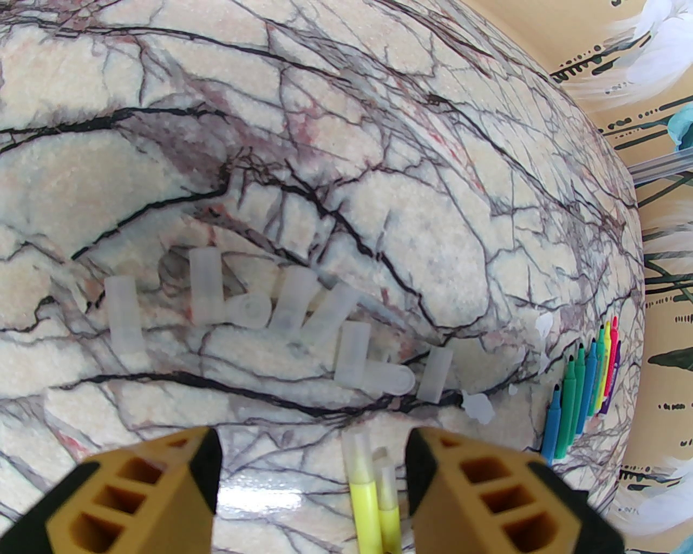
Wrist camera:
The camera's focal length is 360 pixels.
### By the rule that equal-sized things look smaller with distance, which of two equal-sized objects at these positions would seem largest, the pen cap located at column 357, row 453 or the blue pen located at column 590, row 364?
The pen cap.

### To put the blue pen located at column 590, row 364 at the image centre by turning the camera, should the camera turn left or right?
Right.

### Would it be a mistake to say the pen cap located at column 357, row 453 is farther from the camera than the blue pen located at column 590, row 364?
Yes.

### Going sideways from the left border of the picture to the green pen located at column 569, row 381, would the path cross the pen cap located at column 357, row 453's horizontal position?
Yes.

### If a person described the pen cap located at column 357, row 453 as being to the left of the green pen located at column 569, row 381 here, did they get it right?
Yes.

